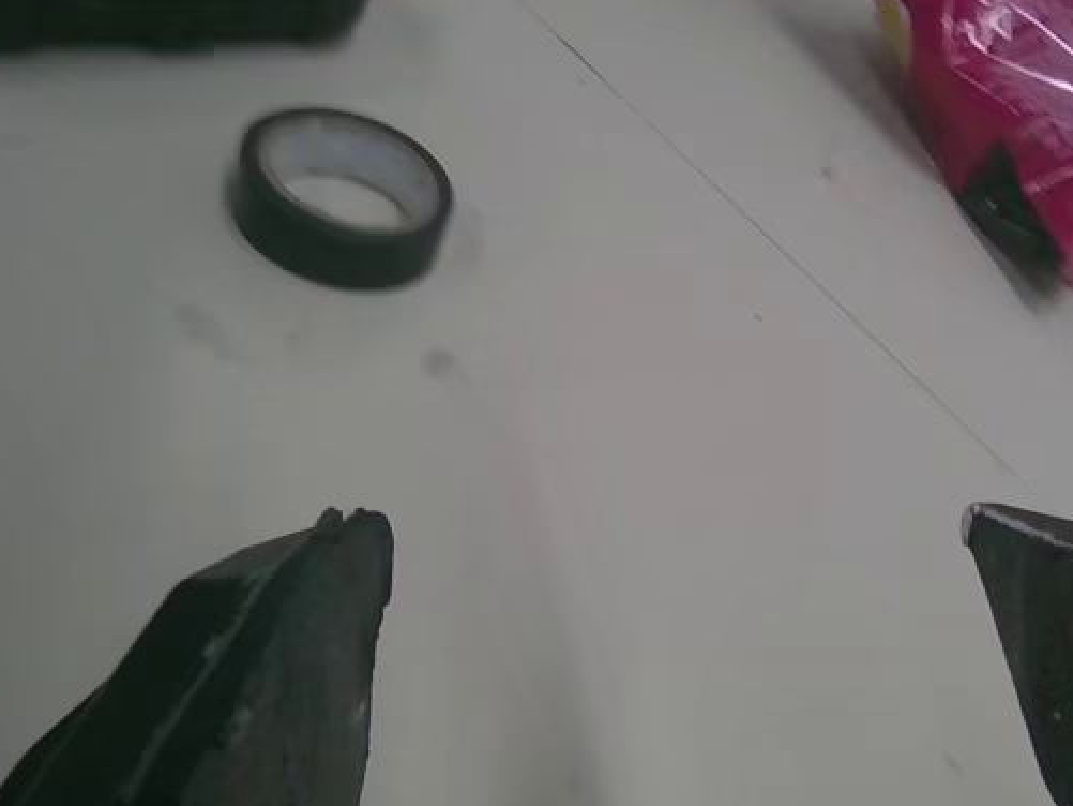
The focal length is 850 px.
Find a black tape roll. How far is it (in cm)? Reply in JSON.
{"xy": [290, 146], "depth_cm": 21.1}
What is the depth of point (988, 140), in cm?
36.8
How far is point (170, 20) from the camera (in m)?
0.218
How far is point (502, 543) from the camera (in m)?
0.175
